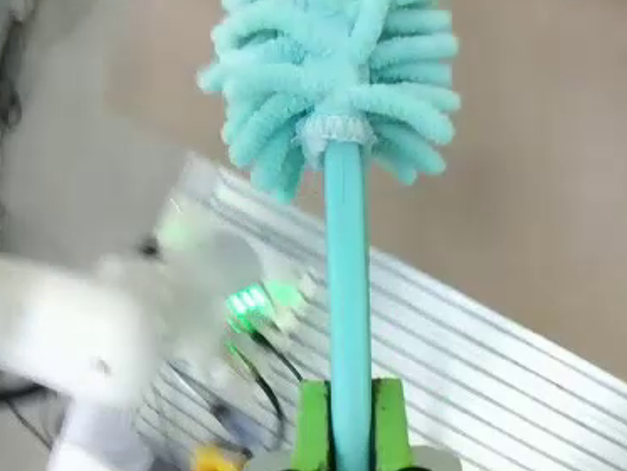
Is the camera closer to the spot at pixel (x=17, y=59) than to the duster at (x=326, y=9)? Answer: No.
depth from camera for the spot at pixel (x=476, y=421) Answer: Estimated at 75.0 cm.
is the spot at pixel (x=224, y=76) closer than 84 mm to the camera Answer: No.
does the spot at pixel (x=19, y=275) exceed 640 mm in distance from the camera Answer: No.
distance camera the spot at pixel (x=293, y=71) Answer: Somewhere near 12.5 cm.
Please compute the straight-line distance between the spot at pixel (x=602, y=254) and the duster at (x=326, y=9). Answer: About 51.4 cm, straight-line.
